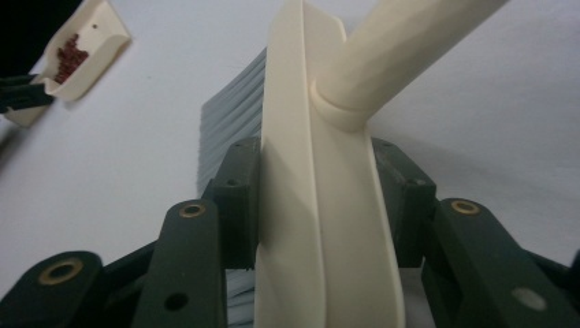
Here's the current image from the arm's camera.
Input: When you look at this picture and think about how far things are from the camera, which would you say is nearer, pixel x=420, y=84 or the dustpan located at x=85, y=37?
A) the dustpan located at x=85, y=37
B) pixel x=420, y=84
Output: B) pixel x=420, y=84
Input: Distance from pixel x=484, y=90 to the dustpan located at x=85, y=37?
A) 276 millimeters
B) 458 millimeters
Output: B) 458 millimeters
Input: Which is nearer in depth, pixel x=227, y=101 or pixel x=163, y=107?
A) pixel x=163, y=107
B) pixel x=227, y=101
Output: B) pixel x=227, y=101
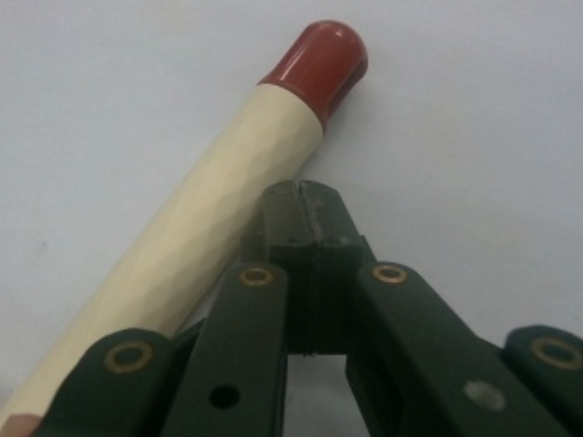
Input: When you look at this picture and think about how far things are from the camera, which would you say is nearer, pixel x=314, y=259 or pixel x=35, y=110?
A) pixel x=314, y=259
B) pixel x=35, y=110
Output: A) pixel x=314, y=259
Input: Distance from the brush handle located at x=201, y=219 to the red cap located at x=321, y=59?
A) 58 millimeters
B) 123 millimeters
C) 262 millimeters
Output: A) 58 millimeters
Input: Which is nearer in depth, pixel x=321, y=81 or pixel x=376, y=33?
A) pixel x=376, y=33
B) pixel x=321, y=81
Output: B) pixel x=321, y=81
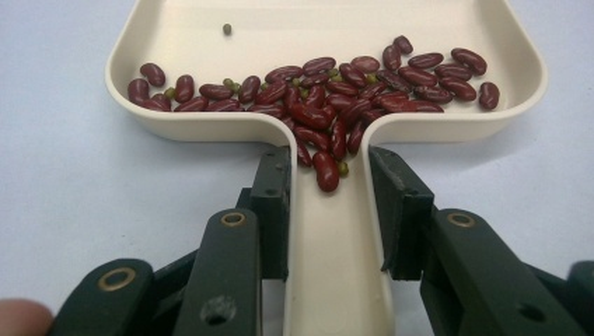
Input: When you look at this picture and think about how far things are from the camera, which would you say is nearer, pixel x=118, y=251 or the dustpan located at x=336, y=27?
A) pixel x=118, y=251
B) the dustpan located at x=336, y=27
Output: A) pixel x=118, y=251
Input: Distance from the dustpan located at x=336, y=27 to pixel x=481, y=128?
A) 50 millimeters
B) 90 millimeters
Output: B) 90 millimeters
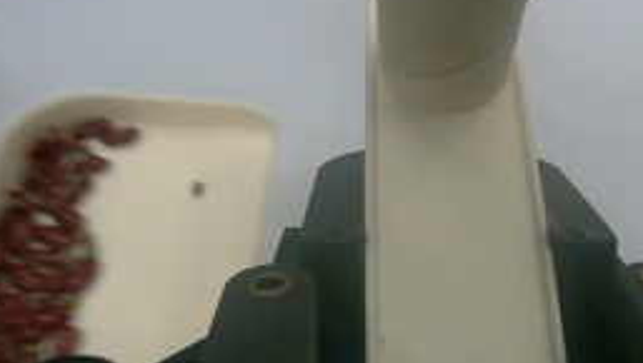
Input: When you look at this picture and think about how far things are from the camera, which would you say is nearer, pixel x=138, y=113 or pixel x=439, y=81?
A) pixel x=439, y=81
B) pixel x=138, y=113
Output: A) pixel x=439, y=81
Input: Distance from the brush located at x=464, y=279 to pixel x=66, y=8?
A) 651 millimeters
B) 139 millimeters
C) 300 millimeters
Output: C) 300 millimeters
